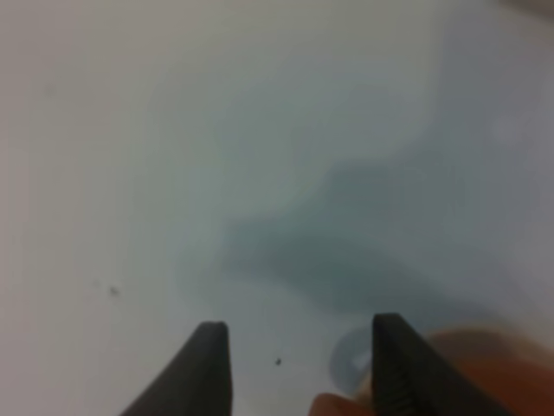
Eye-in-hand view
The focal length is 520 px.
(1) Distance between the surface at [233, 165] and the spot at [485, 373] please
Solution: ~14.0 cm
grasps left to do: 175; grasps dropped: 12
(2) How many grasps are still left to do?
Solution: There are 175 grasps left to do.
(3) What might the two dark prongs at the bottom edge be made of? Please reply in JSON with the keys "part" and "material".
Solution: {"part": "dark prongs at the bottom edge", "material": "possibly plastic or rubber, too blurry to be sure"}
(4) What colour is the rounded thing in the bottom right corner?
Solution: Orange-brown
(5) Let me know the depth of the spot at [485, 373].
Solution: ~21.9 cm
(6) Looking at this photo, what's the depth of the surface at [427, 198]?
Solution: ~23.5 cm
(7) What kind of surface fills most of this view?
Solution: It's a plain, pale surface with a few small dark specks and soft shadows on it.
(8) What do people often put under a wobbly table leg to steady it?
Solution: A folded piece of paper or card
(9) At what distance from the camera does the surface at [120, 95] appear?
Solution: ~24.3 cm
